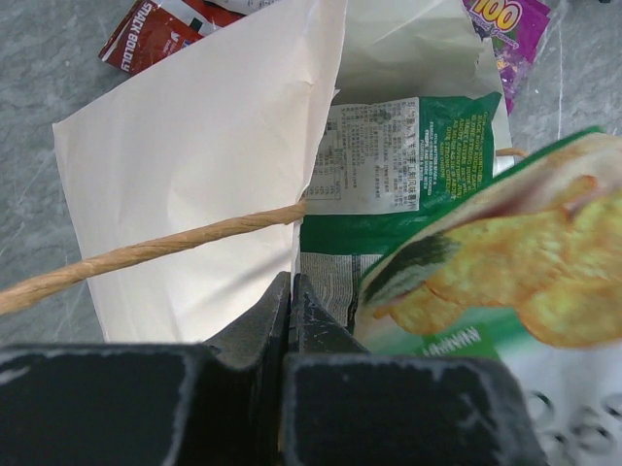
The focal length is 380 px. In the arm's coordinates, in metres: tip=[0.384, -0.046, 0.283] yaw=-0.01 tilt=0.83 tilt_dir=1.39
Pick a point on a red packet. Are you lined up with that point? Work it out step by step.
Red packet: pixel (155, 34)
Where the gripper would land if it went straight down: (271, 238)
Error right in the image ≈ -0.107 m
Error up in the image ≈ 0.194 m
Image right, in the arm's axes = (cos(yaw), sin(yaw)) = (cos(-0.01), sin(-0.01)) = (1.000, -0.010)
Image up, in the arm's axes = (-sin(yaw), cos(yaw)) = (0.010, 1.000)
Move = error right × image right + error up × image up = -0.107 × (1.000, -0.010) + 0.194 × (0.010, 1.000) = (-0.105, 0.195) m
Goal = tip + move = (0.384, -0.046) + (-0.105, 0.195) = (0.279, 0.149) m
Length of the move = √((-0.105)² + 0.195²) = 0.221 m
Lined up (within 0.02 m)? 0.221 ≥ 0.02, so no
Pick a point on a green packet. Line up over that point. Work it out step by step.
Green packet: pixel (408, 165)
Where the gripper would land if it went straight down: (271, 238)
Error right in the image ≈ 0.080 m
Error up in the image ≈ 0.059 m
Image right, in the arm's axes = (cos(yaw), sin(yaw)) = (cos(-0.01), sin(-0.01)) = (1.000, -0.010)
Image up, in the arm's axes = (-sin(yaw), cos(yaw)) = (0.010, 1.000)
Move = error right × image right + error up × image up = 0.080 × (1.000, -0.010) + 0.059 × (0.010, 1.000) = (0.081, 0.058) m
Goal = tip + move = (0.384, -0.046) + (0.081, 0.058) = (0.465, 0.012) m
Length of the move = √(0.081² + 0.058²) = 0.100 m
Lined up before moving (within 0.02 m)? 0.100 ≥ 0.02, so no
